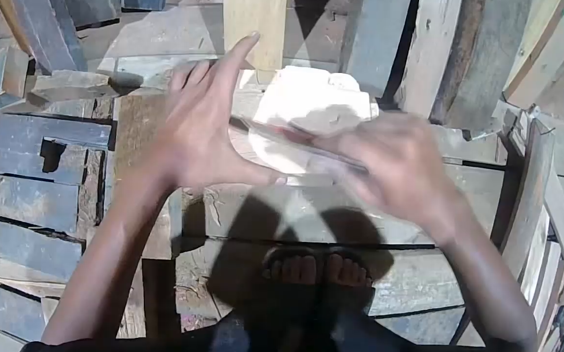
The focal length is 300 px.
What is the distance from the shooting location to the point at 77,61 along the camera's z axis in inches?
19.04

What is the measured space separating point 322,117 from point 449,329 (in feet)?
1.988

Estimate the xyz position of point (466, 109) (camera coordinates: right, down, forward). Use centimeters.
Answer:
(38.1, -13.6, 51.9)

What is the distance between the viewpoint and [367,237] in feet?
1.886

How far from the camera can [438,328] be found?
1.863 ft

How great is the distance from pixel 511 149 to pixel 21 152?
3.882 feet

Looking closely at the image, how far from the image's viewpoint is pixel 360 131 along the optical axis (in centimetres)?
23.5

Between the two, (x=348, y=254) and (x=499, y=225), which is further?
(x=499, y=225)

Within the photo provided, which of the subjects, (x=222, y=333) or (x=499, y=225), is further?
(x=499, y=225)

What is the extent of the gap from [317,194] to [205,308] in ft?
1.003

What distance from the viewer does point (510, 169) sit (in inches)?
24.52

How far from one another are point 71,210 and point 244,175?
454 mm

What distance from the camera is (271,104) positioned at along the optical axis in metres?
0.338

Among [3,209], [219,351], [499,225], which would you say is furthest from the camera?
[499,225]

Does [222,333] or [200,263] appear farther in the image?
[200,263]

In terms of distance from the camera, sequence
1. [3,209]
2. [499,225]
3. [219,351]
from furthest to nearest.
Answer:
[499,225] > [3,209] > [219,351]

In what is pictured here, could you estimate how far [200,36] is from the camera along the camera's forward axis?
56.4cm

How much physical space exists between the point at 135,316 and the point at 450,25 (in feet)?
2.478

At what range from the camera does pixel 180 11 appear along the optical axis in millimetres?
562

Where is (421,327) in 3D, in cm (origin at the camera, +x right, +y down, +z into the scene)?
(32.6, 33.4, 56.3)

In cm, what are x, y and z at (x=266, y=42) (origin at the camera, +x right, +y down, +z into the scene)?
(-2.3, -25.0, 52.5)

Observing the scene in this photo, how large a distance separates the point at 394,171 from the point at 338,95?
0.533ft

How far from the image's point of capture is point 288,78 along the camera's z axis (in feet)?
1.140
